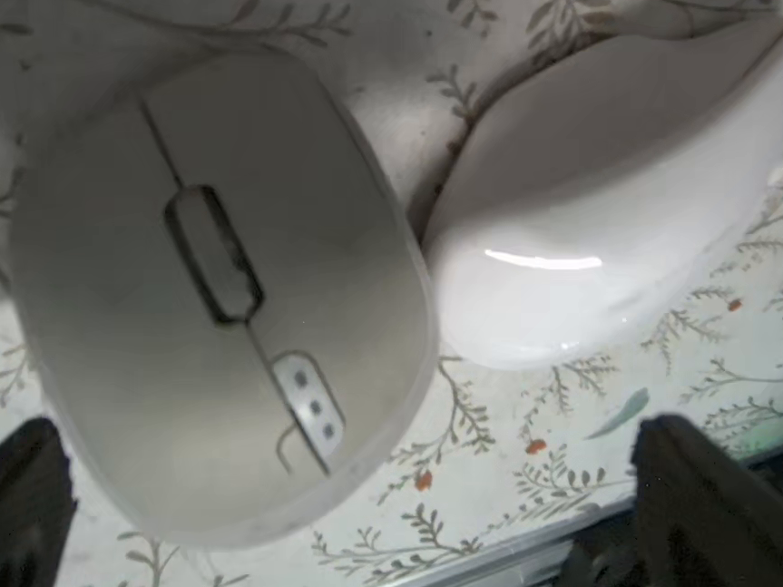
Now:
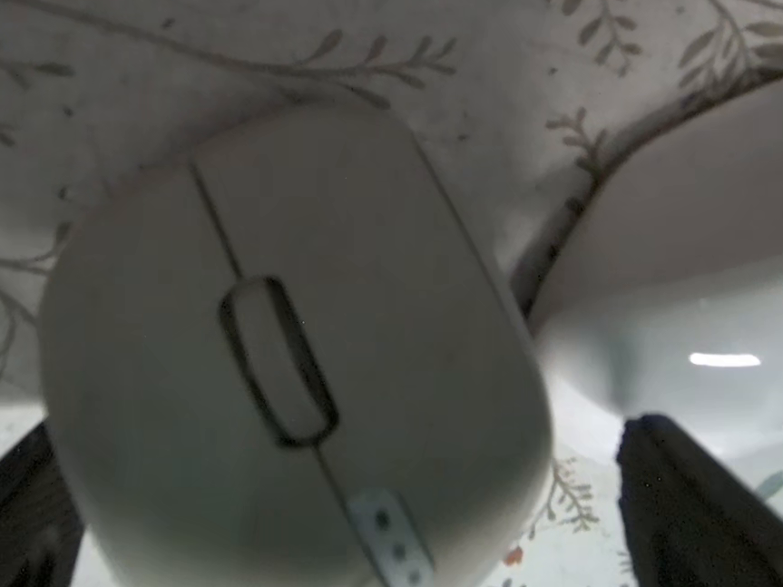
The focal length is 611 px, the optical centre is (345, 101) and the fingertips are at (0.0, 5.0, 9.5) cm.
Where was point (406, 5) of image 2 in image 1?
out of view
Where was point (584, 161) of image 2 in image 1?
[459, 109]
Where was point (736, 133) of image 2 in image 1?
[573, 83]
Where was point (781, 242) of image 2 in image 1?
[602, 160]
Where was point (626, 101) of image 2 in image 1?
[488, 58]
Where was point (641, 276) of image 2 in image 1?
[504, 195]
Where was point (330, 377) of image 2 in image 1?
[257, 265]
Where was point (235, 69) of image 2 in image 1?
[169, 30]
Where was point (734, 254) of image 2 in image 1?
[569, 171]
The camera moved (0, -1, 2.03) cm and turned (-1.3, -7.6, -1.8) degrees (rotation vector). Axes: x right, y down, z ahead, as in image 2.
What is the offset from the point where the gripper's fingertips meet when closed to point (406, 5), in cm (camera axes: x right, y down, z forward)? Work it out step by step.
Same point in image 1: out of view, so can't triangulate
Depth ≈ 8.5 cm
Right of the camera = (x - centre x) · depth / focal length = (406 - 345) · 8.5 / 611 = 0.8 cm
Down from the camera = (y - centre y) · depth / focal length = (5 - 101) · 8.5 / 611 = -1.3 cm
From the fingertips = (right, down, depth) - fingertips = (0.8, -1.3, 8.5) - (0.0, 5.0, 9.5) = (0.8, -6.3, -1.0) cm
Is that point where the fingertips would close? no
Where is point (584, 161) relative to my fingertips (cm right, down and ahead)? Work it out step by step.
Same point in image 1: (459, 109)
Lens distortion: small
Corrected for the turn = (459, 109) rotated by (1.3, 7.6, 1.8) degrees = (545, 100)
Disparity in y = 100 - 161 = -61 px
Pixels from centre = 100 - 101 = -1 px
Depth = (focal length · move down - pixels from centre · move ahead) / disparity = (611 · (-1) - (-1) · 2.03) / (-61) = (-611 - (-2.03)) / (-61) = -608.97 / (-61) = 10.0 cm
Right of the camera = (x - centre x) · depth / focal length = (584 - 345) · 10.0 / 611 = 3.9 cm
Down from the camera = (y - centre y) · depth / focal length = (161 - 101) · 10.0 / 611 = 1.0 cm
From the fingertips = (right, down, depth) - fingertips = (3.9, 1.0, 10.0) - (0.0, 5.0, 9.5) = (3.9, -4.0, 0.5) cm
Is that point where the fingertips would close? no
